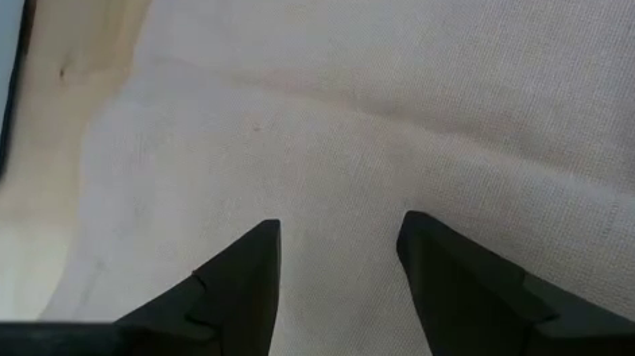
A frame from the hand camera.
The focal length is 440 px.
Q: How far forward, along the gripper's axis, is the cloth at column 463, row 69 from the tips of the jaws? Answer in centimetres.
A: Roughly 1.2cm ahead of the tips.
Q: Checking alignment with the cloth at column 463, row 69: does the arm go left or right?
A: I'm going with right.
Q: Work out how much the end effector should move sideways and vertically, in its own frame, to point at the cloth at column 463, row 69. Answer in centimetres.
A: You'd move 2.8cm right and 4.1cm up.
